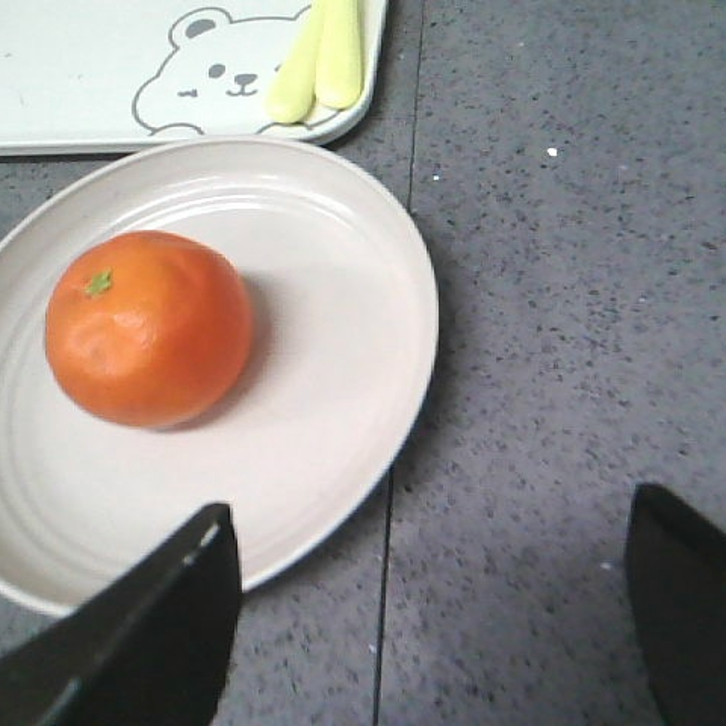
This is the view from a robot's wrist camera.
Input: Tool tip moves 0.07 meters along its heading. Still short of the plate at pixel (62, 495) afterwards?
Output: yes
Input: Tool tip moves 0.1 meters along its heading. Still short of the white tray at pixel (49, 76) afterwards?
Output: yes
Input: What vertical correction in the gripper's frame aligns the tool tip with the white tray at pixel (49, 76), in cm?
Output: 6.5 centimeters up
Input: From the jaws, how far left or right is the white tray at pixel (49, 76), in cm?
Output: 20.9 centimeters left
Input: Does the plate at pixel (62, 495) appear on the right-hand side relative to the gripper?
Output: no
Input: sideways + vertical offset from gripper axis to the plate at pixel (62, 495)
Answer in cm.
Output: 14.0 centimeters left and 8.0 centimeters down
